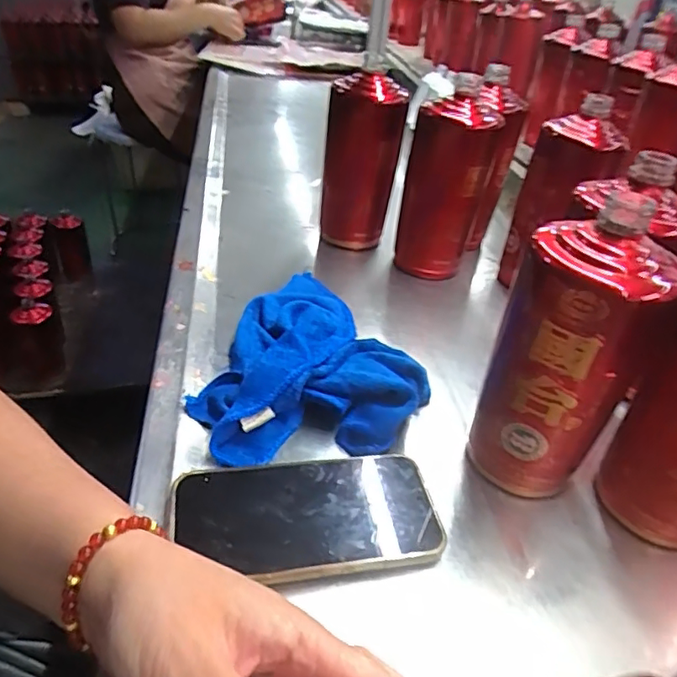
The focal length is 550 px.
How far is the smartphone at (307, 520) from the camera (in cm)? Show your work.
Opposite edges: (170, 536), (435, 511)
Actual size parallel to the image plane: about 16.2 cm
Size in the image = sqrt((435 - 170)^2 + (536 - 511)^2) = 266 px
Distance from the camera = focal length * actual size / size in the image = 550 * 16.2 / 266 = 33.5 cm
